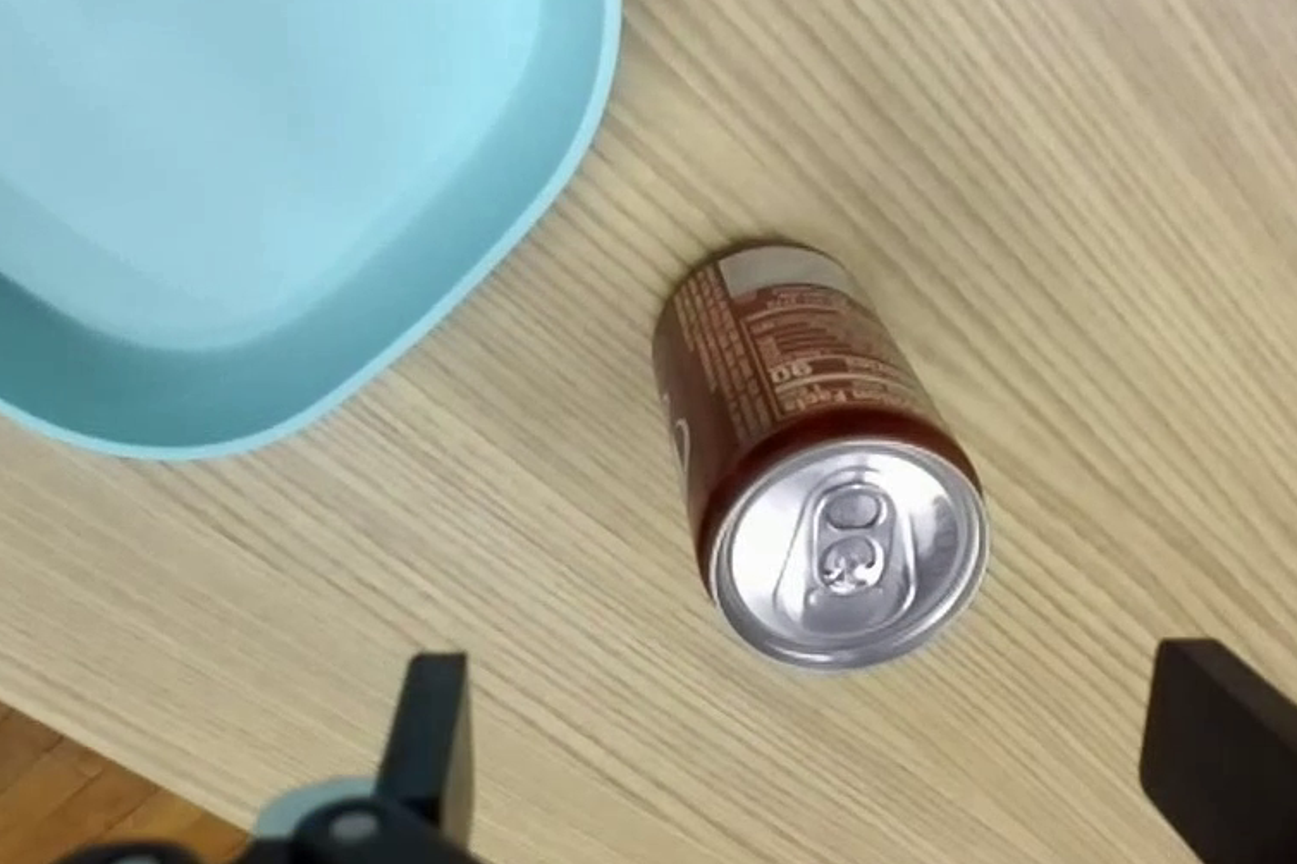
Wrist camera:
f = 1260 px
<question>What's the camera's distance to the dark red can?
Options: 0.224m | 0.325m</question>
<answer>0.224m</answer>
<question>How far does the dark red can located at (811, 448) sit from the turquoise plate located at (135, 119)?
Options: 0.265m | 0.172m</question>
<answer>0.172m</answer>
<question>Could you tell me the width of the dark red can?
Options: 0.053m | 0.111m</question>
<answer>0.053m</answer>
